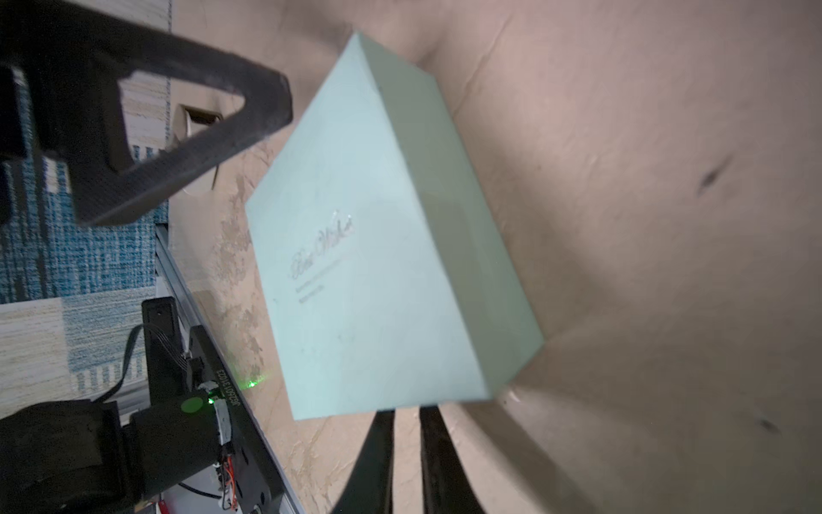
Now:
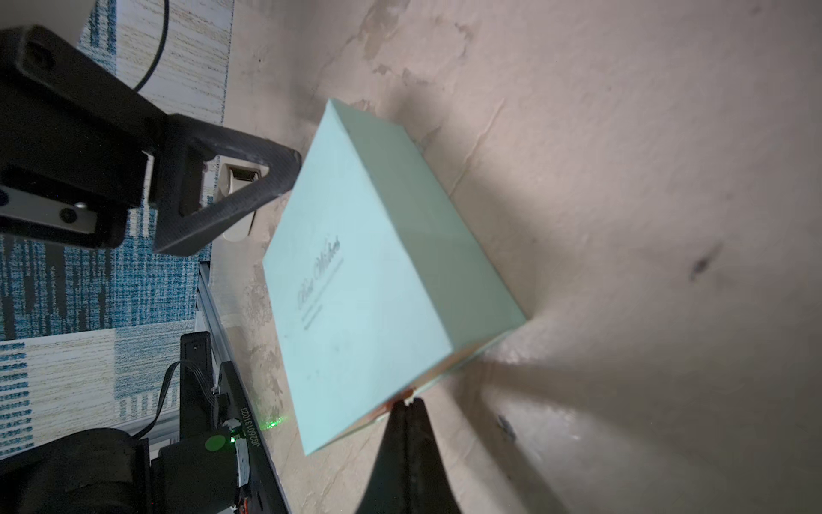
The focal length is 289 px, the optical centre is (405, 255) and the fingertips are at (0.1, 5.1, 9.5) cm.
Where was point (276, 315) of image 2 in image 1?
[263, 279]
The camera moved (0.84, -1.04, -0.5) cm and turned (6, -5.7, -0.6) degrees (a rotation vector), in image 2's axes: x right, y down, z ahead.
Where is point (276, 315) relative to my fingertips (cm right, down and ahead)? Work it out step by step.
Same point in image 1: (263, 279)
Lens distortion: small, but non-square pixels can throw off triangulation
Estimated depth: about 13.6 cm
Right of the camera: about -6.0 cm
Down from the camera: about 2.6 cm
Offset = (right, down, depth) - fingertips = (-6.0, 2.6, 13.6) - (0.1, 5.1, 9.5) = (-6.1, -2.5, 4.1) cm
If I closed now, would that point be between the fingertips? no
